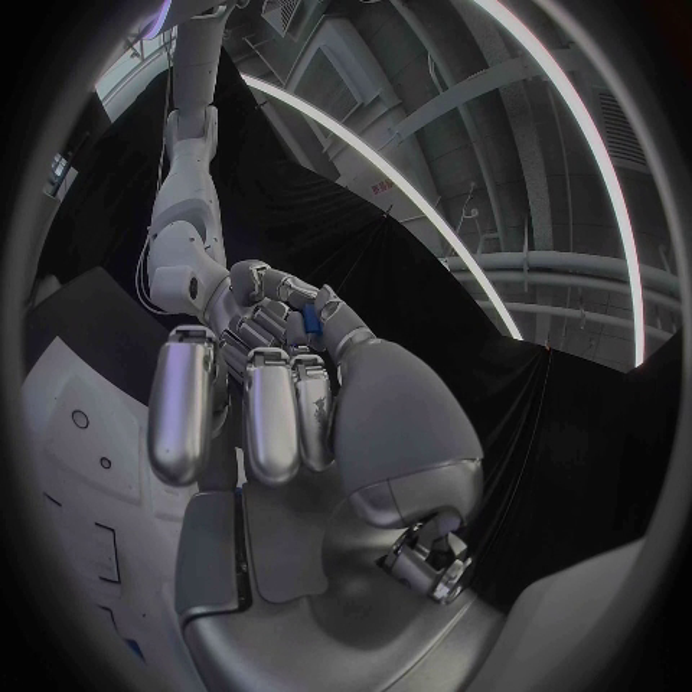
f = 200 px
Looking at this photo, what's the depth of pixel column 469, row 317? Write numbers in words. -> Ninety-five centimetres
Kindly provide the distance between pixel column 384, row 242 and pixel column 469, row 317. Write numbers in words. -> Fifty-nine centimetres
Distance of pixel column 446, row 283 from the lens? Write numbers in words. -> One hundred three centimetres
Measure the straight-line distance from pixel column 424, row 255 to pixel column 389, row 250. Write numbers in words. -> Twenty-four centimetres
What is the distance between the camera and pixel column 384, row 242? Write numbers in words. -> One hundred four centimetres
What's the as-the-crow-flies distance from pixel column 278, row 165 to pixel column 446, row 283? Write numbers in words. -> One hundred seventeen centimetres
